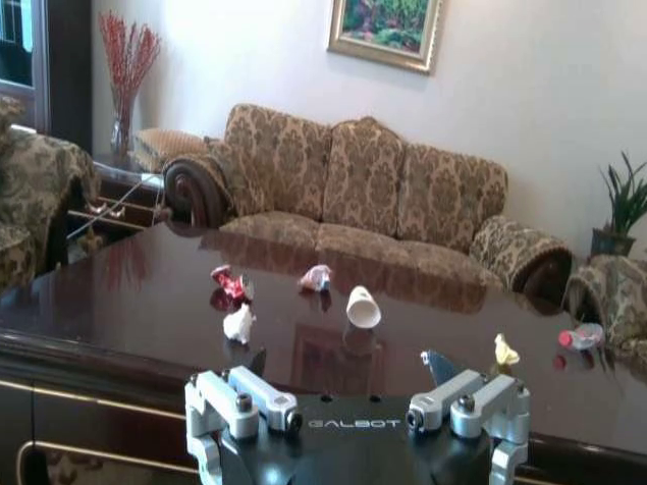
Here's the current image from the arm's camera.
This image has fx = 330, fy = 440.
### Tell me the distance between the crumpled white paper at (240, 324) and the point at (222, 217). (Unit: centimetres)
Not visible? Then just say 'not visible'.
Roughly 128.0 cm

### Point to any tabletop, then give the depth in centimetres. Not visible? Then just say 'not visible'.
(119, 294), 76.8 cm

### At which pixel can you see a white cup, and how far away, in centimetres? Not visible? Then just say 'not visible'.
(362, 308), 85.6 cm

